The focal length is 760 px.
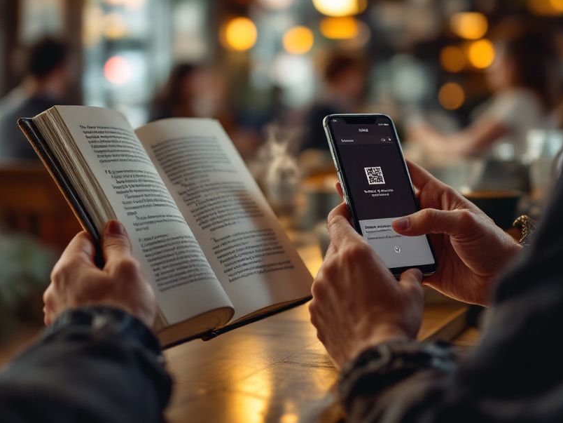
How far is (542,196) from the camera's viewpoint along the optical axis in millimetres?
1952

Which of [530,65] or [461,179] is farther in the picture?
[530,65]

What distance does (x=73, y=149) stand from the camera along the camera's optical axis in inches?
31.0

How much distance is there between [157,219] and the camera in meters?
0.82

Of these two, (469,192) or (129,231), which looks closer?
(129,231)

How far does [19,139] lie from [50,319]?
3.03 m

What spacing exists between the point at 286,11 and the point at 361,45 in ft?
3.84

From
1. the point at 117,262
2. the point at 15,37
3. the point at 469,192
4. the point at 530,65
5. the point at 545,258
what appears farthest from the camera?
the point at 15,37

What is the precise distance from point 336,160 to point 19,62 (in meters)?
4.89

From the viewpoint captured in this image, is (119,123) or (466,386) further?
(119,123)

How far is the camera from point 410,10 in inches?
372

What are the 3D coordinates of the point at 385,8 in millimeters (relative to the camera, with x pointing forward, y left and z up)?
(9708, -1345, 2626)

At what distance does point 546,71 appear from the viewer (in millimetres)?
3912

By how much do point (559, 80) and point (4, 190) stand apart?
9.74 feet

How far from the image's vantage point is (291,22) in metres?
9.39

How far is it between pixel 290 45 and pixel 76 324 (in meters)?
8.69

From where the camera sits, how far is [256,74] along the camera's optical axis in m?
8.91

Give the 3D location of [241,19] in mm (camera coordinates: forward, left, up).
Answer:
(8445, 444, 2145)

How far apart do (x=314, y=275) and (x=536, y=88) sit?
3034mm

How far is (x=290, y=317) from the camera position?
1.12 meters

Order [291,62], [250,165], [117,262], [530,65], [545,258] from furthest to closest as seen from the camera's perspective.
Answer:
[291,62]
[530,65]
[250,165]
[117,262]
[545,258]

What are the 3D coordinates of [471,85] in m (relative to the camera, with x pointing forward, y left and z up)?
(10.18, -2.57, 1.70)

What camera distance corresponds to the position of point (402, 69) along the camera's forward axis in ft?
33.0
